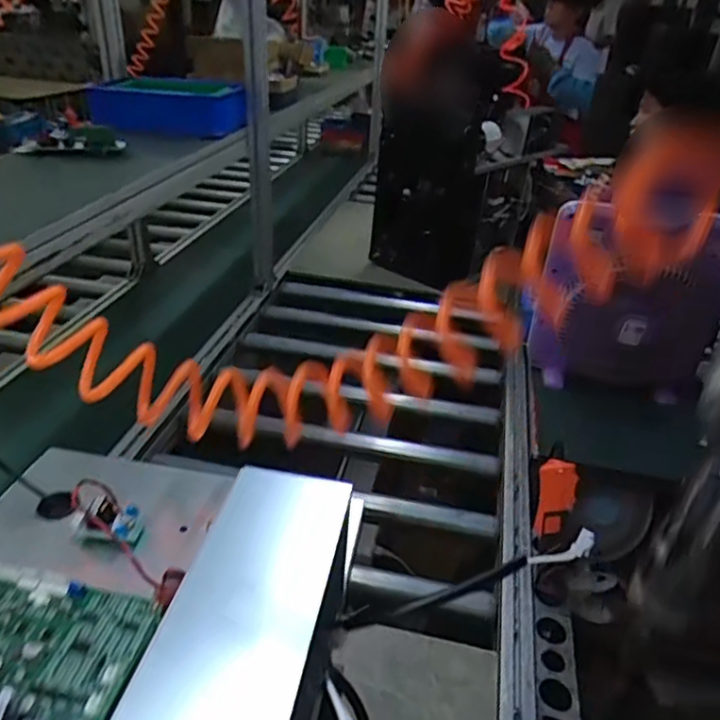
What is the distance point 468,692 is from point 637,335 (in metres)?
0.70

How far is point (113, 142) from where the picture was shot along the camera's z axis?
3.525 feet

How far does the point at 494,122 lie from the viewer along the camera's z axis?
57.81 inches

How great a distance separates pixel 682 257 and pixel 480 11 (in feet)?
7.54

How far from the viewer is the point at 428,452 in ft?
3.59

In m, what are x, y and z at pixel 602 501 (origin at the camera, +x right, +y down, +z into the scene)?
(0.445, 0.260, 1.153)

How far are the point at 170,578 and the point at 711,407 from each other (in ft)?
1.13

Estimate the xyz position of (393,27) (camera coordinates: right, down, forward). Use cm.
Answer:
(12.1, -119.2, 223.5)

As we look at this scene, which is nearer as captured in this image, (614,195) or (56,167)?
(56,167)

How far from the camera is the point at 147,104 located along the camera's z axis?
46.94 inches

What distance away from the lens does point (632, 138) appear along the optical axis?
6.144 feet

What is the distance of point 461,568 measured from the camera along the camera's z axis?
47.36 inches

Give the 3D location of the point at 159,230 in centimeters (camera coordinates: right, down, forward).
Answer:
(-52.0, -33.4, 159.9)

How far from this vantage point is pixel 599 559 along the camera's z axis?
122.5 cm

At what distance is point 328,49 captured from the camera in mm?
1989

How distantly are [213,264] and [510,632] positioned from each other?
3.416 feet

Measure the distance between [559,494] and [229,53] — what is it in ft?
3.76

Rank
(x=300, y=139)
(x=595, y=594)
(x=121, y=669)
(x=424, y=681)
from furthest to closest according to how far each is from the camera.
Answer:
(x=300, y=139), (x=595, y=594), (x=424, y=681), (x=121, y=669)

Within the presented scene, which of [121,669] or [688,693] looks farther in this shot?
[688,693]

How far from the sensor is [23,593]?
393 millimetres

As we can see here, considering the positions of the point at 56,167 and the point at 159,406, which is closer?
the point at 159,406

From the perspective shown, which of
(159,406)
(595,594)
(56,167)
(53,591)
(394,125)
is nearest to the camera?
(53,591)

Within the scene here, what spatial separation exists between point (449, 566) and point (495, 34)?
7.412ft
